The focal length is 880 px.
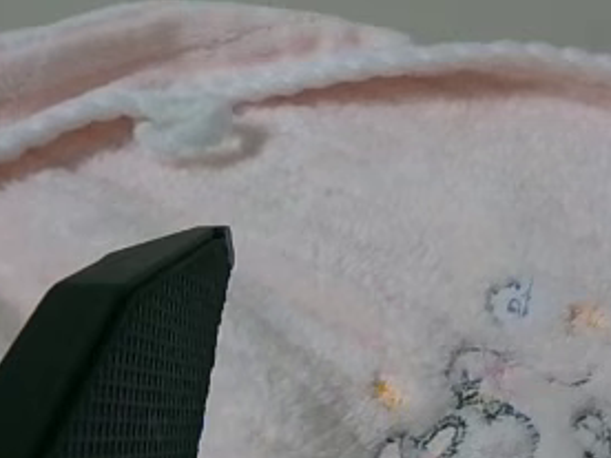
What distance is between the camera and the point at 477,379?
0.186m

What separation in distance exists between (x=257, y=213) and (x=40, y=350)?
15.7 cm

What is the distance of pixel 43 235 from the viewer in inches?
9.21

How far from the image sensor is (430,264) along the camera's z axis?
0.210 metres

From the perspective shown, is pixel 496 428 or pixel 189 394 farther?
pixel 496 428

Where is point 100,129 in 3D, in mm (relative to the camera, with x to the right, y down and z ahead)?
(-58, -29, 262)

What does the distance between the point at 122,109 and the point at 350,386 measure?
0.119 meters

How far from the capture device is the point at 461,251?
0.211 meters

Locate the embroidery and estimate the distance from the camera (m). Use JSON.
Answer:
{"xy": [488, 456], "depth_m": 0.174}

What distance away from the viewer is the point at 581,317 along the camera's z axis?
0.193 meters

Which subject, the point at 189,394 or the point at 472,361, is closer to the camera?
the point at 189,394

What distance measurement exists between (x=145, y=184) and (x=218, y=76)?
0.048 meters

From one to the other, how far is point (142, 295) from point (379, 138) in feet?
0.559

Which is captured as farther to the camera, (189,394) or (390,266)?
(390,266)

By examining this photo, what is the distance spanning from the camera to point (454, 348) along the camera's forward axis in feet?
0.631

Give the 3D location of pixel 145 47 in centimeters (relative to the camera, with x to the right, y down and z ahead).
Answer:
(-5.0, -5.8, 28.4)

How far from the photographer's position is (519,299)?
0.652 feet

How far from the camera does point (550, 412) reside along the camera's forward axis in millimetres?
178
